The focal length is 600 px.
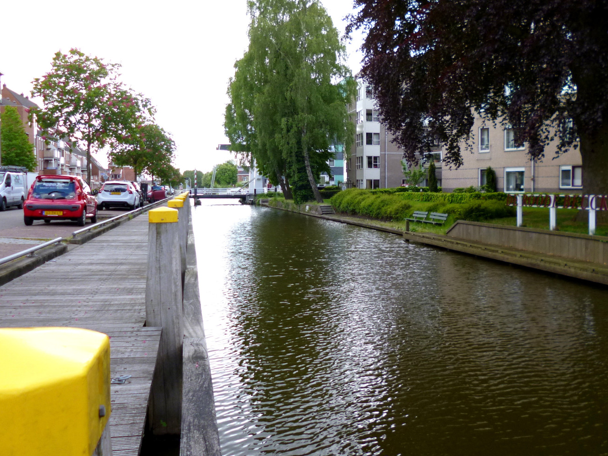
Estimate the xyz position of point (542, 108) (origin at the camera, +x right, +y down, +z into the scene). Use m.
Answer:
(5.38, -2.71, 13.43)

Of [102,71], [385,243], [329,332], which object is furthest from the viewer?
[102,71]

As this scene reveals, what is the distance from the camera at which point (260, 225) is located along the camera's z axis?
1152 inches

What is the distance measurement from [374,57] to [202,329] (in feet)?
45.1

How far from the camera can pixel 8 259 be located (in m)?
8.48

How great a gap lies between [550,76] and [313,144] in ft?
88.2

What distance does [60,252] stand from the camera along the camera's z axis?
12273 millimetres

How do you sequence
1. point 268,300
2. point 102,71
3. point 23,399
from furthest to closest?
point 102,71, point 268,300, point 23,399

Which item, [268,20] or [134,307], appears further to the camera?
[268,20]

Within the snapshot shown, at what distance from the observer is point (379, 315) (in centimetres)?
896

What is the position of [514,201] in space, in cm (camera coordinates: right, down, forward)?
(593, -76, 1685)

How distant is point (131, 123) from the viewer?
98.8 ft

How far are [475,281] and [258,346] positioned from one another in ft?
19.6

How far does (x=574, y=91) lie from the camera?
19.1 m

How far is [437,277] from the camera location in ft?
40.8

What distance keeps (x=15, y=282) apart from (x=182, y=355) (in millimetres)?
4675

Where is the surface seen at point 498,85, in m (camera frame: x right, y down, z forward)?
(5.09, -3.72, 15.59)

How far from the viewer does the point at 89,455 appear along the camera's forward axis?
107cm

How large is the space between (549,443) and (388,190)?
3777 centimetres

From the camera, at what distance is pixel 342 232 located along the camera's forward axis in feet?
82.1

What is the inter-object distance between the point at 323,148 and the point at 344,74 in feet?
17.0

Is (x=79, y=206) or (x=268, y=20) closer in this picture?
(x=79, y=206)

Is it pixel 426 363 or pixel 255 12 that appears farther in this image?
pixel 255 12
